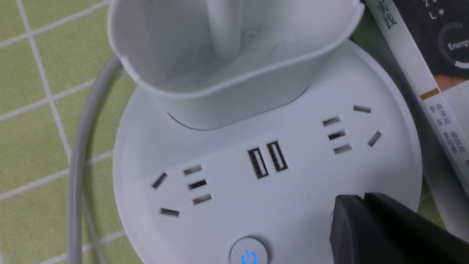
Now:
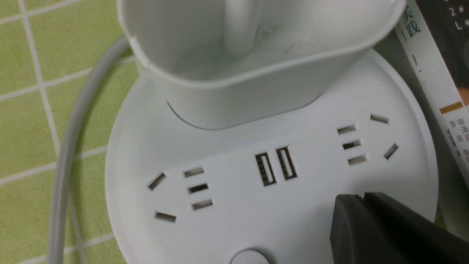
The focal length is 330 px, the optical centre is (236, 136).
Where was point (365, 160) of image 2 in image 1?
[350, 148]
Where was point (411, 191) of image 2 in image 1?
[395, 175]
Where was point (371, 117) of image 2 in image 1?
[354, 108]
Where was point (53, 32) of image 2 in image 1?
[57, 49]
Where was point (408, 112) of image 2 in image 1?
[389, 100]
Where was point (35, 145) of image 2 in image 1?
[49, 154]
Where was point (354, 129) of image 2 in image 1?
[338, 120]
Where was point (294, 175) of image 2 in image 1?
[285, 167]
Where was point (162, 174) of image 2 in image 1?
[164, 174]
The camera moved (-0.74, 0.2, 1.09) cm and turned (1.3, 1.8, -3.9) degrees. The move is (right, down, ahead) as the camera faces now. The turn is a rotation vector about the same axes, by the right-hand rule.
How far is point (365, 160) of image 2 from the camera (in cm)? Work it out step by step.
Match in image 1: (350, 148)
Lens distortion: small
With the camera's turn undone = (350, 148) rotated by (-1.3, -1.8, 3.9) degrees = (337, 163)
Disparity in x = 337 - 365 = -28 px
Pixels from centre = 337 - 236 = 101 px
Depth = (focal length * move right - pixels from centre * move ahead) / disparity = (330 * (-0.74) - 101 * 1.09) / (-28) = (-244.2 - 110.09) / (-28) = -354.29 / (-28) = 12.7 cm
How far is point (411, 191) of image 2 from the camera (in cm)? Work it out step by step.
Match in image 1: (395, 175)
Lens distortion: small
With the camera's turn undone = (395, 175) rotated by (-1.3, -1.8, 3.9) degrees = (380, 192)
Disparity in x = 380 - 411 = -31 px
Pixels from centre = 380 - 236 = 144 px
Depth = (focal length * move right - pixels from centre * move ahead) / disparity = (330 * (-0.74) - 144 * 1.09) / (-31) = (-244.2 - 156.96) / (-31) = -401.16 / (-31) = 12.9 cm
